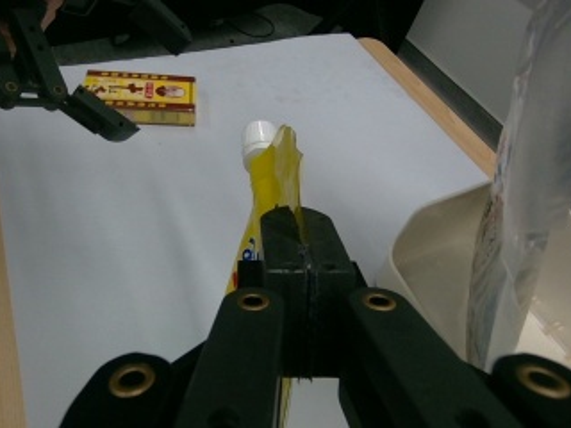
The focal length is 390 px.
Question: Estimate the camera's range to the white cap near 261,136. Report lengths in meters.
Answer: around 0.189 metres

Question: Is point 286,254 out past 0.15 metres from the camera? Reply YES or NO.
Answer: NO

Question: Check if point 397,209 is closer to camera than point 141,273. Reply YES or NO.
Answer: NO

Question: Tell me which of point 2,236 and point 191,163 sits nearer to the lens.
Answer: point 2,236

